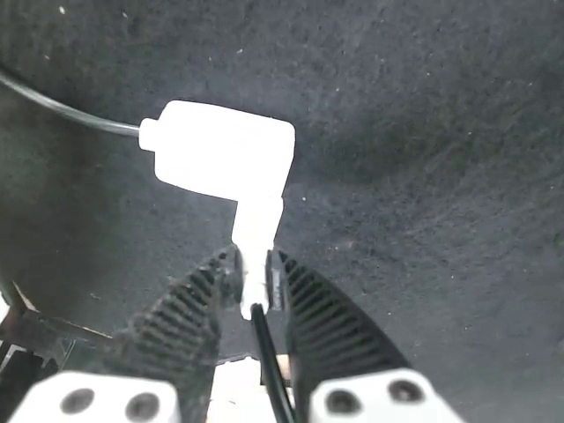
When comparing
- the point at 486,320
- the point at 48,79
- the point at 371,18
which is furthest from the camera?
the point at 486,320

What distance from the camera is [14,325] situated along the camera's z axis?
9.86 inches

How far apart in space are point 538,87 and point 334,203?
8.4 centimetres

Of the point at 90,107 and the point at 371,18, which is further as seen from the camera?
the point at 90,107

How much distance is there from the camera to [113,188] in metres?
0.176

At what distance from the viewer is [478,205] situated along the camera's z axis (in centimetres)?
16.8

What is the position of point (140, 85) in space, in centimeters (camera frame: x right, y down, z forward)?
(-4.9, -4.4, 14.5)

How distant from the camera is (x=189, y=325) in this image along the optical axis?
0.312 feet

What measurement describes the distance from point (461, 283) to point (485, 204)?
0.050m

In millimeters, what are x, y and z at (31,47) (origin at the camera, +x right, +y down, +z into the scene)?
(-85, -55, 139)

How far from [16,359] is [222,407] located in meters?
0.149

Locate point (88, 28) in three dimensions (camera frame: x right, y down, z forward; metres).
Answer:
(-0.063, -0.059, 0.134)

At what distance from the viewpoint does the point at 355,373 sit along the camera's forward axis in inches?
3.24

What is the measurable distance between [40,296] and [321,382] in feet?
0.687

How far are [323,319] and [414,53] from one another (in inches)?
3.58

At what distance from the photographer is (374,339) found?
91 mm

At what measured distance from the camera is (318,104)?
0.145 meters

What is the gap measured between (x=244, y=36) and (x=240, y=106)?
0.082 feet

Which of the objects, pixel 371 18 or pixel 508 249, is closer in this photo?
pixel 371 18

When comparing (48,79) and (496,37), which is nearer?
(496,37)

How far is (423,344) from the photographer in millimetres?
236

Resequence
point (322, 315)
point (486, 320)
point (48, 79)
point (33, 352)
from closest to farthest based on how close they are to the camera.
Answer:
point (322, 315) → point (48, 79) → point (486, 320) → point (33, 352)

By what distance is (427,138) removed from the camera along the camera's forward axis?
5.92 inches
